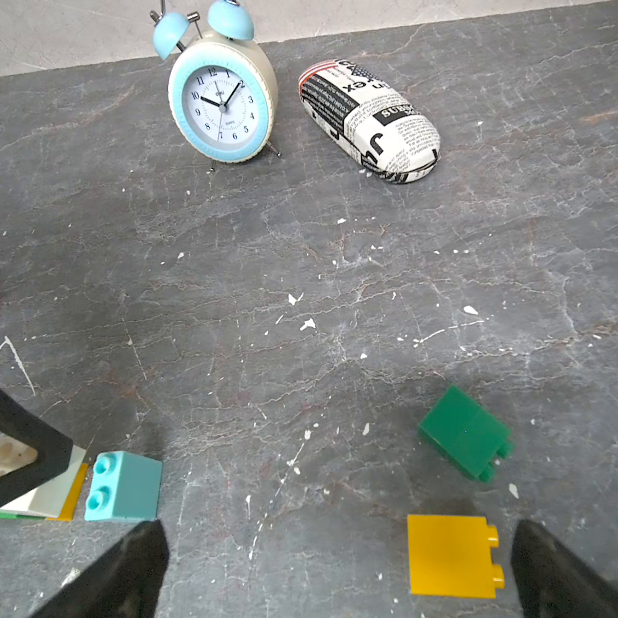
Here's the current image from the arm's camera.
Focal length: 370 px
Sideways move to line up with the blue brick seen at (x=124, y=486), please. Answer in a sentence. To line the gripper up with the blue brick seen at (x=124, y=486), it needs to move 11.9 centimeters left.
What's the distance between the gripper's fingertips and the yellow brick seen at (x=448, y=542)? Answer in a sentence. The gap between the jaw tips and the yellow brick seen at (x=448, y=542) is about 10.8 centimeters.
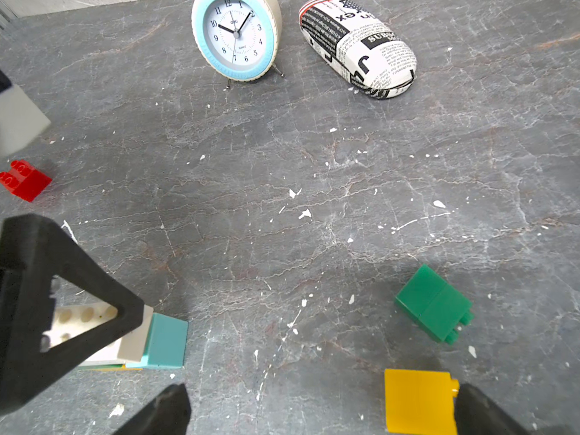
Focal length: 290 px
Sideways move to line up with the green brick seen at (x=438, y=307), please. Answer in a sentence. To line the gripper up with the green brick seen at (x=438, y=307), it needs to move 7.3 centimeters right.
